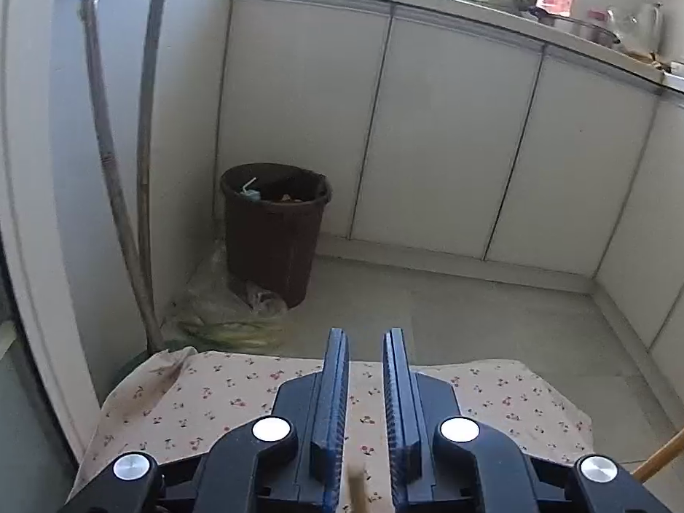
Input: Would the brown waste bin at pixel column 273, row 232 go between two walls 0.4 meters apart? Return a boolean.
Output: True
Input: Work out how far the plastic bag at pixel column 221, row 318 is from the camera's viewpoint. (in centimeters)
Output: 93.9 centimeters
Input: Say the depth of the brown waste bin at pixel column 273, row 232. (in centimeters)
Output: 94.0 centimeters
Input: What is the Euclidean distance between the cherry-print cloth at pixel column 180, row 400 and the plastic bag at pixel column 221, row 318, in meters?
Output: 0.488 meters
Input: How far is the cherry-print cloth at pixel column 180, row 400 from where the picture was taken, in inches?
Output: 18.2 inches
